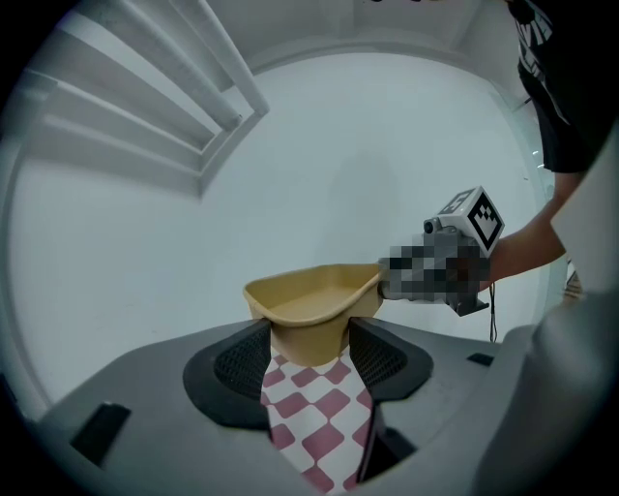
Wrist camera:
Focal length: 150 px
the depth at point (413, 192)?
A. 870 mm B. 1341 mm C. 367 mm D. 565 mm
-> D
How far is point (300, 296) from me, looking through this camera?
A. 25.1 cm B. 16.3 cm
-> B
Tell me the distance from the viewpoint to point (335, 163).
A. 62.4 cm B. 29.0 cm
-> A
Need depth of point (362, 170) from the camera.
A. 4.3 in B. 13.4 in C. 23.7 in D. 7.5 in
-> C
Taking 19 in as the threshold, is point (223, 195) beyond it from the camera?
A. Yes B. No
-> A
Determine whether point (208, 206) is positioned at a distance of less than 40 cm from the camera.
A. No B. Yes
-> A
